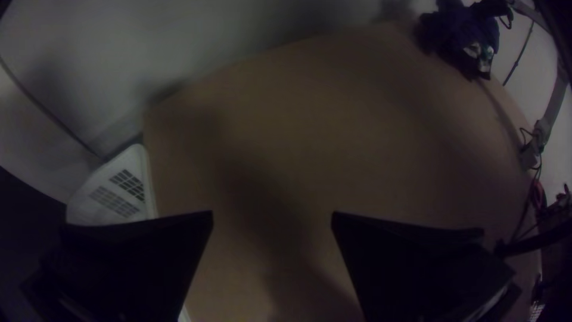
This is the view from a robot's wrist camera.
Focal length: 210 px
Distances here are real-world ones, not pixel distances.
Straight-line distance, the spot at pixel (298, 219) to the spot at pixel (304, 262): 0.067 m.
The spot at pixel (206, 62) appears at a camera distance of 0.596 m.
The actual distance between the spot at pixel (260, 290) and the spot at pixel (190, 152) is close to 0.293 m.
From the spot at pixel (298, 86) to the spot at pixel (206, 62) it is 0.360 m.
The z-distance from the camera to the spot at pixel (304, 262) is 0.279 m.
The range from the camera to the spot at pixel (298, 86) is 0.435 m.
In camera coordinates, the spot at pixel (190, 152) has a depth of 0.402 m.
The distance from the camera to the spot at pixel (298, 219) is 0.310 m.
